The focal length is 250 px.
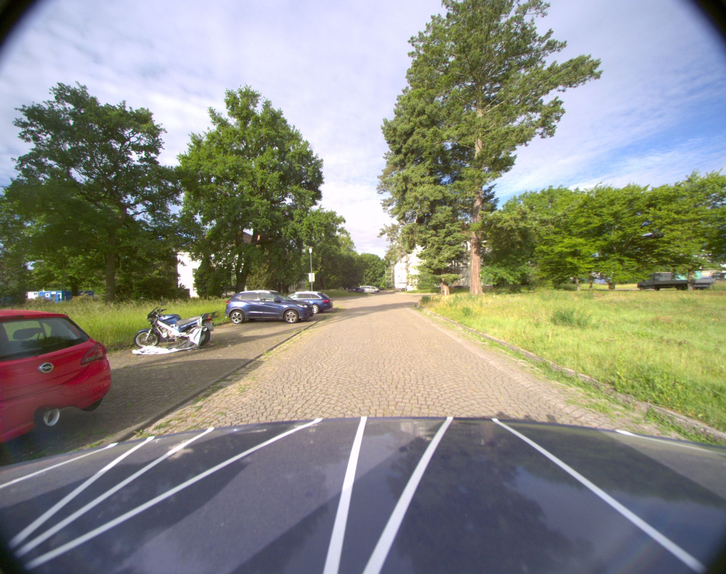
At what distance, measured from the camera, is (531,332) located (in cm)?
720

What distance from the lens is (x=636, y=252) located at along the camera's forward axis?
26.7 metres

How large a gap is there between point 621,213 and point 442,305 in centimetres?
2290

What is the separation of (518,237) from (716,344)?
582 inches

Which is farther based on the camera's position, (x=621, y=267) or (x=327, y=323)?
(x=621, y=267)

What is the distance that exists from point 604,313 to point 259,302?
15088 millimetres

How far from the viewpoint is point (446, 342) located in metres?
7.60

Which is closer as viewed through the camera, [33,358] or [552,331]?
[33,358]

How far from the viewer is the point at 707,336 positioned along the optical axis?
626 centimetres

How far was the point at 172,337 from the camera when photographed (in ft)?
23.0

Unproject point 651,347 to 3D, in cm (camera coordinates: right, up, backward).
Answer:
(659, -132, -585)

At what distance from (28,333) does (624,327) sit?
12769 millimetres

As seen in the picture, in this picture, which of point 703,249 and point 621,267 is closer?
point 703,249

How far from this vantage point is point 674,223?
2120 centimetres

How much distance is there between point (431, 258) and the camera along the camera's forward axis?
932 inches

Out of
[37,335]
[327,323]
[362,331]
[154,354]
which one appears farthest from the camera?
[327,323]

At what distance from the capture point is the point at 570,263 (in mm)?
29857

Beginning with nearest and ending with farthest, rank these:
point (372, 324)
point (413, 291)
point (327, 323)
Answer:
point (372, 324) < point (327, 323) < point (413, 291)

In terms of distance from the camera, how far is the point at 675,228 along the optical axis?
65.6 ft

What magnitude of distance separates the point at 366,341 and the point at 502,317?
240 inches

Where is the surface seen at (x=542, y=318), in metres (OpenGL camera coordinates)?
(6.82, -1.08, -9.75)

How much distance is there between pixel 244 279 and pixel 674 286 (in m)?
52.7

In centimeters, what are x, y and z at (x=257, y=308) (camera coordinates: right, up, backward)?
(-504, -88, -1203)
